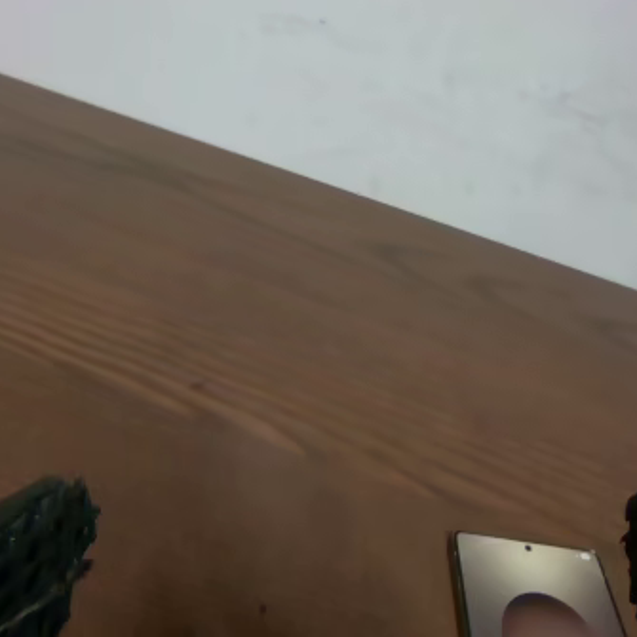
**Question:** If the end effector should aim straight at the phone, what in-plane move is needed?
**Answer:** Right by 77 mm, down by 169 mm

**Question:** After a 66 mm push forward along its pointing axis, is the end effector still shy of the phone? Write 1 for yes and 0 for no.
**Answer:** 1

